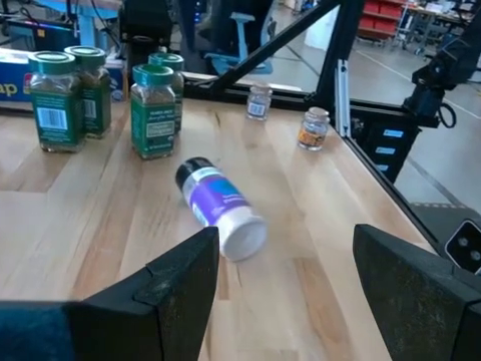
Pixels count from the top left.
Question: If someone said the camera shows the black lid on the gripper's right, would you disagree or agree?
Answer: disagree

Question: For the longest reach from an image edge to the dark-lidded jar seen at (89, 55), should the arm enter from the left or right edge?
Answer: right

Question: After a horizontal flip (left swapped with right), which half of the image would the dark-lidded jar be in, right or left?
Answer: right

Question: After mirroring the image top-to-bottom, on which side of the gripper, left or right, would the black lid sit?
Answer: left

